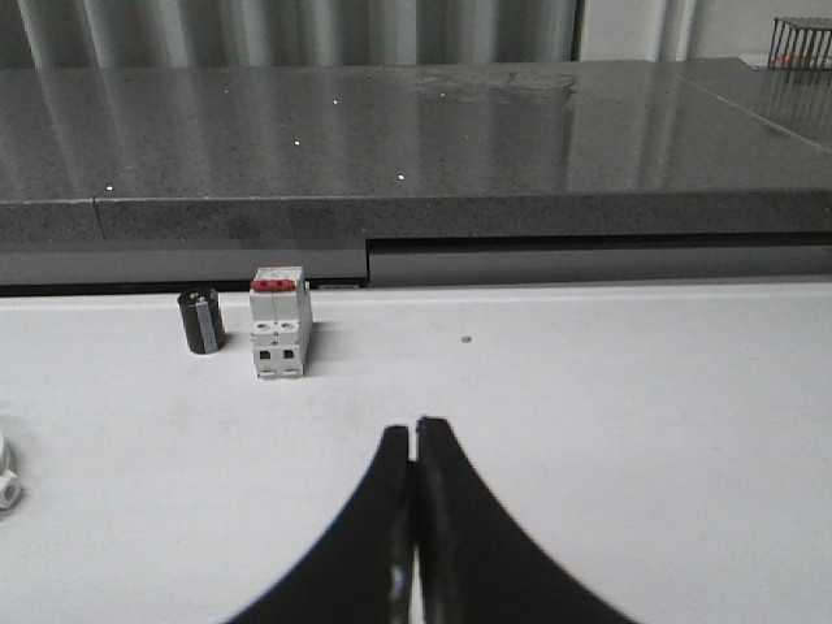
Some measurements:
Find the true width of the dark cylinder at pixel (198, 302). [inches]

1.1 inches.

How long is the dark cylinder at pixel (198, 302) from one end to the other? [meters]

0.051 meters.

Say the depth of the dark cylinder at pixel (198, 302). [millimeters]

488 millimeters.

